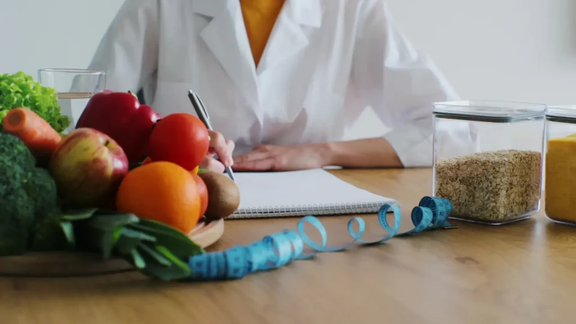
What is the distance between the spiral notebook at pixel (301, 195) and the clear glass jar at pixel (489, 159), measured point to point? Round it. Looks like 23cm.
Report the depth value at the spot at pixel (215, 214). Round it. That's 92cm.
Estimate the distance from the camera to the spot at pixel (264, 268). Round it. That's 83cm.
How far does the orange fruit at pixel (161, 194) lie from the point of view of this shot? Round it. Looks like 83cm.
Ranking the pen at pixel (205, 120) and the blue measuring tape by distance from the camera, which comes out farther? The pen is further away.
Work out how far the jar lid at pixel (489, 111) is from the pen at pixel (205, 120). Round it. Just about 33cm.
